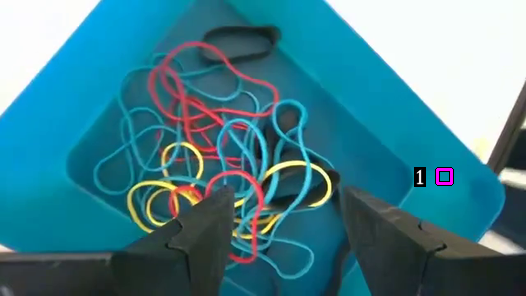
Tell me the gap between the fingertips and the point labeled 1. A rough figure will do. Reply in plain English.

The distance separating the point labeled 1 from the fingertips is 160 mm.

